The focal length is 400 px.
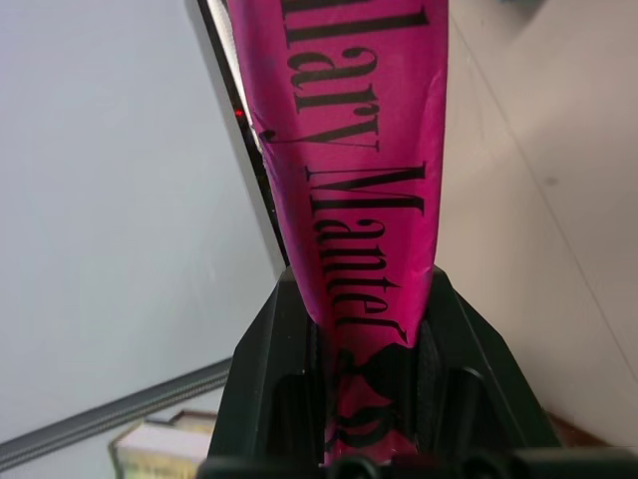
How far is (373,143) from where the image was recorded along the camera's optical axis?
0.055 meters

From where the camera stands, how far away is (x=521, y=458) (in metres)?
0.051

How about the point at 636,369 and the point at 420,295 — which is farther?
the point at 636,369

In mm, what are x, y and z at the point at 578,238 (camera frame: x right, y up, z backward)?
(178, 2, -267)

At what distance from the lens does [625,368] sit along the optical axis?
0.858ft

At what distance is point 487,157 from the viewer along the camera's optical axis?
1.052 feet

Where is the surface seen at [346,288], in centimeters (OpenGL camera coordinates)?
(0.4, -0.8, -6.3)

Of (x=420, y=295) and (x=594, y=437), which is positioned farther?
(x=594, y=437)

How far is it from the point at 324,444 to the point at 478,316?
3.7 centimetres

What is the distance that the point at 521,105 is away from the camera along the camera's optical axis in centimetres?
27.7

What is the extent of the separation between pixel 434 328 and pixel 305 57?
0.046 meters

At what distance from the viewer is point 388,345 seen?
0.067m

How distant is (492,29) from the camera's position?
0.279 metres

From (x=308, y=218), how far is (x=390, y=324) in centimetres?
2.3

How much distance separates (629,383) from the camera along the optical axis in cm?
26.2

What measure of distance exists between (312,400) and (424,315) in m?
0.023

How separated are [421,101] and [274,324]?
4.2 centimetres

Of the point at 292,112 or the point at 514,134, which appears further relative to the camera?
the point at 514,134

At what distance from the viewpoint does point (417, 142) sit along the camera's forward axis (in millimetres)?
55

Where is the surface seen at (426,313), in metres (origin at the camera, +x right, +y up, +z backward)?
(0.018, -0.013, -0.067)

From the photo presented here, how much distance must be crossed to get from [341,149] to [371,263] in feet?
0.059
